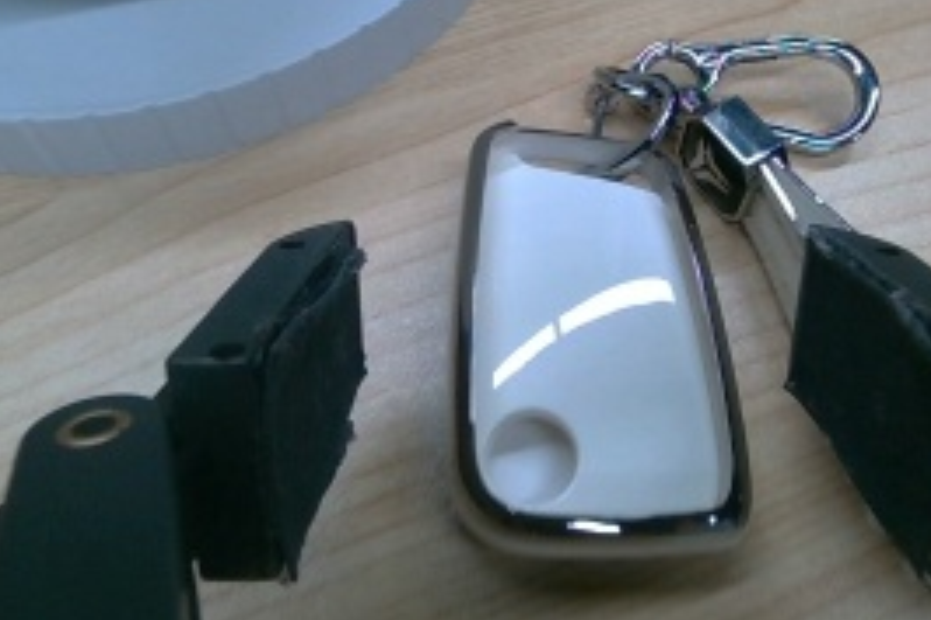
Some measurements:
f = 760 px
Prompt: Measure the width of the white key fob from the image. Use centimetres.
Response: ~3.9 centimeters.

